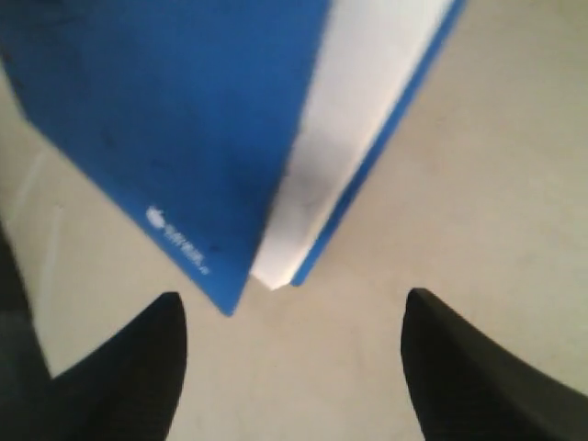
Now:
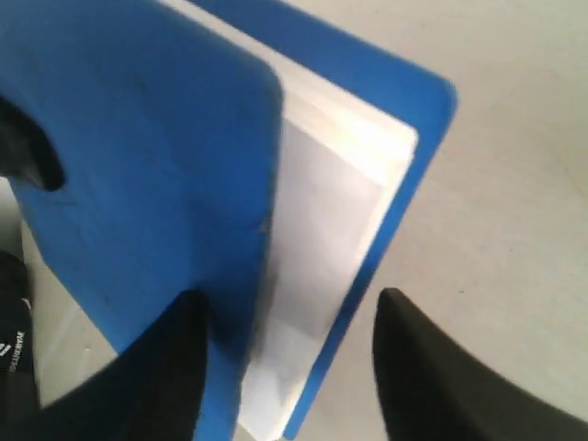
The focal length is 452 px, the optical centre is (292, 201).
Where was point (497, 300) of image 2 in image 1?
[482, 126]
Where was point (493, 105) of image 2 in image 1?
out of view
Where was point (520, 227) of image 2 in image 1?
[511, 52]
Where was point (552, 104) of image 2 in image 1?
out of view
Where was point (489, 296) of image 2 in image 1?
[474, 122]
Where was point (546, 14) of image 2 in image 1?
out of view
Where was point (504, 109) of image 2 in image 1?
out of view
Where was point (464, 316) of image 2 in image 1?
[448, 143]
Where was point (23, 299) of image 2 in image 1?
out of view
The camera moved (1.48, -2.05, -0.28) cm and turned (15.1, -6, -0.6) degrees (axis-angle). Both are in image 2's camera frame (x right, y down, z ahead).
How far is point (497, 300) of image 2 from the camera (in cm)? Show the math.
Same point in image 1: (482, 126)
Lens distortion: small
Corrected for the turn = (482, 126) rotated by (-15.1, 6, 0.6) degrees = (539, 248)
Shift in y = 248 - 300 = -52 px
Pixels from centre = 248 - 201 = 47 px
Depth = (focal length * move down - pixels from centre * move ahead) / shift = (452 * (-2.05) - 47 * (-0.28)) / (-52) = (-926.6 - (-13.16)) / (-52) = -913.44 / (-52) = 17.6 cm
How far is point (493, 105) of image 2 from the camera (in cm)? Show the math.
Same point in image 1: out of view, so can't triangulate
Depth ~ 21.5 cm
